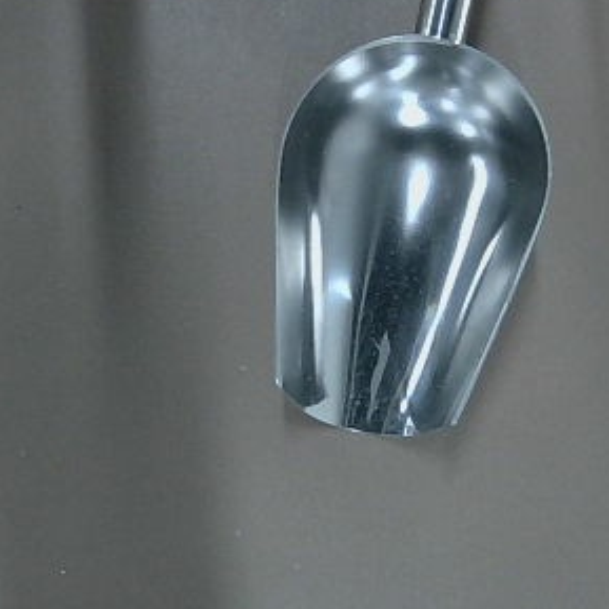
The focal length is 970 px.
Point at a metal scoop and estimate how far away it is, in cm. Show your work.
Location: (414, 156)
Edges: (293, 118), (538, 118)
Span in the image = 538 - 293 = 245 px
Real span: about 8.6 cm
Depth = focal length * real span / span in the image = 970 * 8.6 / 245 = 34.0 cm
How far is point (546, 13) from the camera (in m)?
0.387
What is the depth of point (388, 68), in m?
0.344
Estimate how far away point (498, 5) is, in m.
0.388
